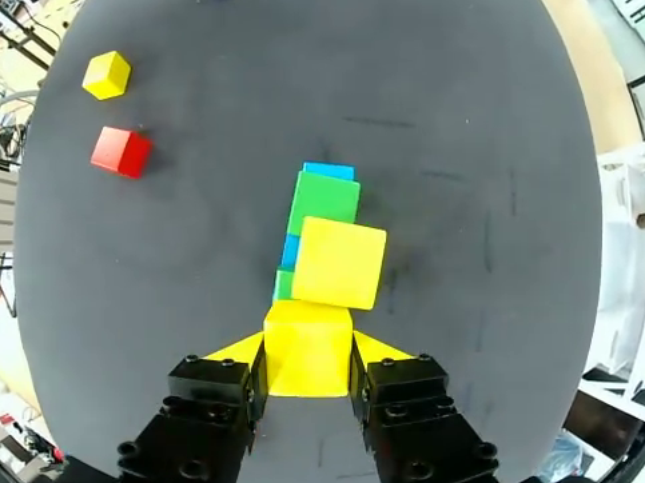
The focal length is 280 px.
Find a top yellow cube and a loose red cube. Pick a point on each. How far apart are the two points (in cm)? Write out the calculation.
Top yellow cube: pixel (337, 263), depth ≈ 9.8 cm
Loose red cube: pixel (120, 150), depth ≈ 14.9 cm
Difference across the image ≈ 15.4 cm
Depth difference = 14.9 - 9.8 = 5.1 cm
Total distance = √(difference across the image² + depth difference²) = √(15.4² + 5.1²) = 16.2 cm
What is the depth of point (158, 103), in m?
0.180
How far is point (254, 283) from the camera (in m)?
0.182
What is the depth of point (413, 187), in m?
0.190
